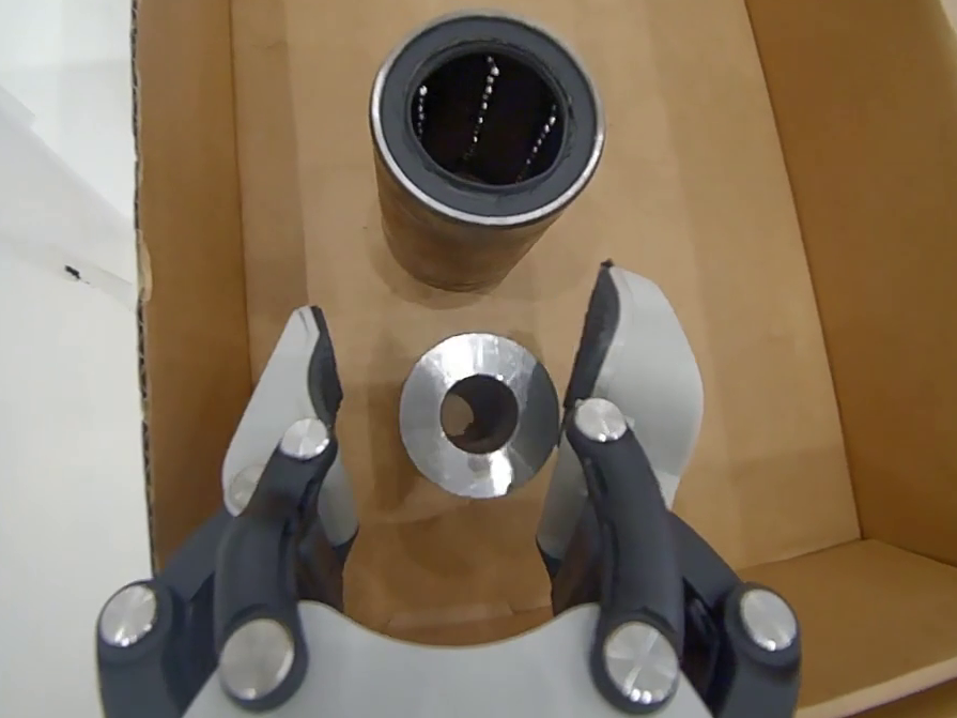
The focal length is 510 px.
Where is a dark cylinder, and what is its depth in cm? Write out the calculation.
Position in the image: (459, 244)
Opposite edges: (382, 66), (553, 220)
Size in the image = √((553 - 382)² + (220 - 66)²) = 230 px
Physical size ≈ 4.9 cm
Depth = focal length × physical size / size in the image = 510 × 4.9 / 230 = 10.9 cm
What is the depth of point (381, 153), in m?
0.103
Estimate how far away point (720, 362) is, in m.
0.177
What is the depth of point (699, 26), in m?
0.196
